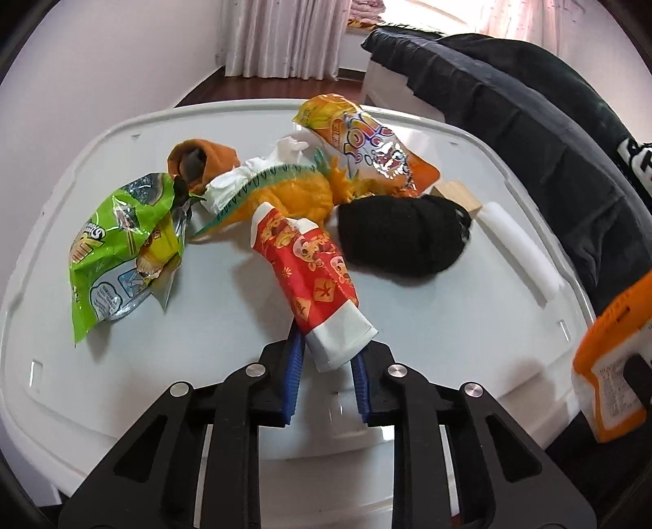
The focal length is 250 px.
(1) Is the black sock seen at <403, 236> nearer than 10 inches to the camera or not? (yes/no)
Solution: yes
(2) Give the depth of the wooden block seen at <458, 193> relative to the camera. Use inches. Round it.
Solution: 7 inches
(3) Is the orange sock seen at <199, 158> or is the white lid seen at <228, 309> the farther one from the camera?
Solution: the orange sock
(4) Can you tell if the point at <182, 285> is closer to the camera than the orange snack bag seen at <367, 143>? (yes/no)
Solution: yes
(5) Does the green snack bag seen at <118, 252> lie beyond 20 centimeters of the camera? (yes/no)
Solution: no
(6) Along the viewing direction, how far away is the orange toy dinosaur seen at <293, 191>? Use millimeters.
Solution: 146 millimeters
